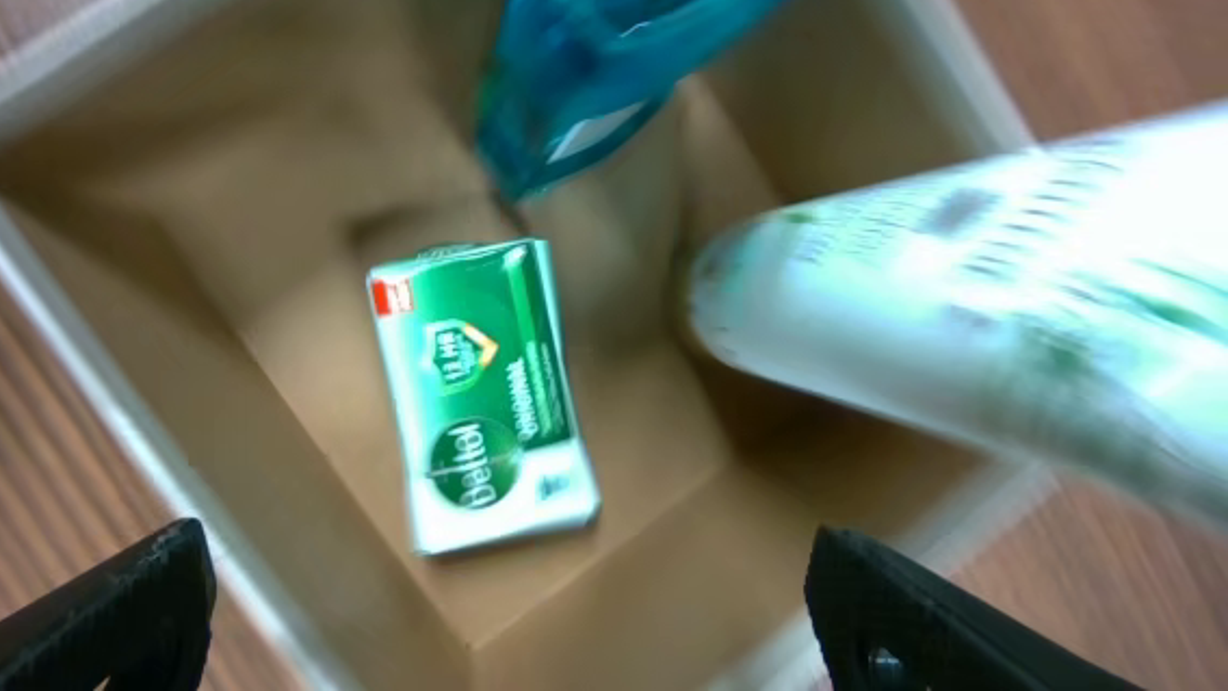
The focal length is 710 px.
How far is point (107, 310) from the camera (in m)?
0.154
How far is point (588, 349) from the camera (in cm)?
24.3
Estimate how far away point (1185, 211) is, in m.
0.094
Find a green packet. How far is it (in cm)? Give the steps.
Location: (464, 310)
Endpoints: (453, 248), (509, 535)
Size in the image = √((509 - 453)² + (535 - 248)²) = 292 px
Actual size ≈ 8.8 cm
Depth = focal length × actual size / size in the image = 710 × 8.8 / 292 = 21.4 cm
